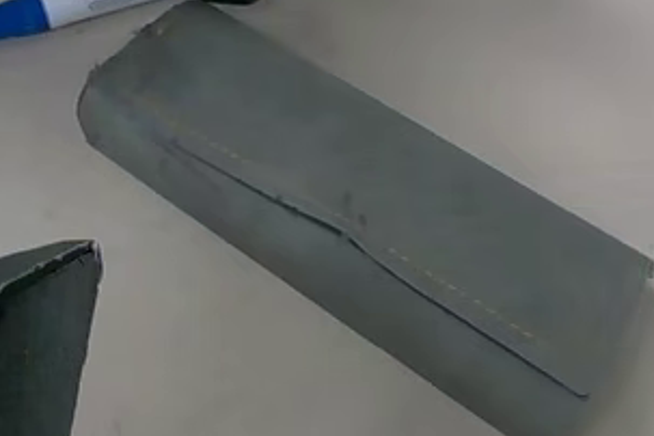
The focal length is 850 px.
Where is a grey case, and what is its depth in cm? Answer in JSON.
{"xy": [488, 288], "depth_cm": 21.1}
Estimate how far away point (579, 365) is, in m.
0.201
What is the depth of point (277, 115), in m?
0.239
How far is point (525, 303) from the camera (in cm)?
21.0
